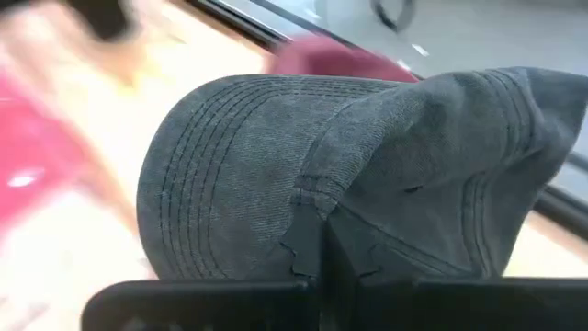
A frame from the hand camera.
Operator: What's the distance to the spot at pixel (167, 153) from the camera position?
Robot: Around 5.3 in
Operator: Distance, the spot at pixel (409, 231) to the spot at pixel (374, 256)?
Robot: Around 3.4 in
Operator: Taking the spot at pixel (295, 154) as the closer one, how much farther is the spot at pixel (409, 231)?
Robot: Around 1.0 in
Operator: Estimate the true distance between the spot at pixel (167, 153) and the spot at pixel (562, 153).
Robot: Around 7.7 in
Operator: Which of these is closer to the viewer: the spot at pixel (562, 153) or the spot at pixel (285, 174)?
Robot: The spot at pixel (285, 174)
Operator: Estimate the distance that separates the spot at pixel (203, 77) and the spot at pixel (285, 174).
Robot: Around 13.5 in
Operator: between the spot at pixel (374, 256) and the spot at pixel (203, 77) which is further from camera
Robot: The spot at pixel (203, 77)
